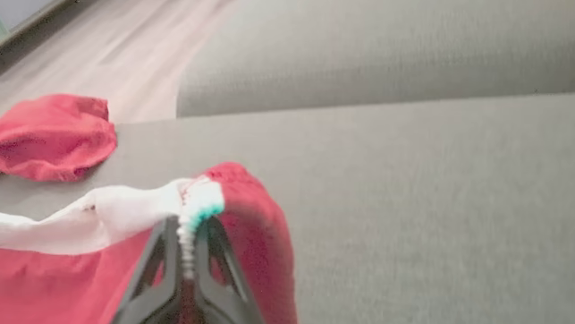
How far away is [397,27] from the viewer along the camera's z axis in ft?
1.940

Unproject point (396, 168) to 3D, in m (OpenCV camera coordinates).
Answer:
(0.075, 0.006, 0.338)

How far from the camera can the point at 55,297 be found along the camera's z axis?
18.9cm

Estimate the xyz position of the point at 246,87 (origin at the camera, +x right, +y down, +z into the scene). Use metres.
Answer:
(-0.058, -0.104, 0.626)

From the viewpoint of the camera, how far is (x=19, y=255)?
196 mm

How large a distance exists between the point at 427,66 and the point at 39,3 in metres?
2.656

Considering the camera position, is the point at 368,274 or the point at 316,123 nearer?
the point at 368,274

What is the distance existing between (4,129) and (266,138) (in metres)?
0.282

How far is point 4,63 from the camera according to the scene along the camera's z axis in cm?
241.0

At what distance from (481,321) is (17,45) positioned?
10.372ft

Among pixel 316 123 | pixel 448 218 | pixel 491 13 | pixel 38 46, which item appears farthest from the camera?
pixel 38 46

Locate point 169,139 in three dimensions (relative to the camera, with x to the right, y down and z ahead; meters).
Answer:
(-0.126, -0.025, 0.462)

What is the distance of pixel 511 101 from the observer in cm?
39.0

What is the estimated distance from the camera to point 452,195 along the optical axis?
0.306 m

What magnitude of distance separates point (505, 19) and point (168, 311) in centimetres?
57.3

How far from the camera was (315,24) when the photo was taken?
64.6 centimetres

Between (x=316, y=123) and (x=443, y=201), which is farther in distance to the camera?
(x=316, y=123)

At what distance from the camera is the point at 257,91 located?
24.37 inches

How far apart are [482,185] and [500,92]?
26.5 cm

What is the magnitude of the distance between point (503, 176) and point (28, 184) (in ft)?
1.450

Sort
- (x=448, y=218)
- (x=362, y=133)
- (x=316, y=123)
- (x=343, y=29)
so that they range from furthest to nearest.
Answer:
1. (x=343, y=29)
2. (x=316, y=123)
3. (x=362, y=133)
4. (x=448, y=218)

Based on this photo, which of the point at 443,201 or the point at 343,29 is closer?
the point at 443,201

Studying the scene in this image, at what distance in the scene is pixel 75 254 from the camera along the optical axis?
0.191 meters
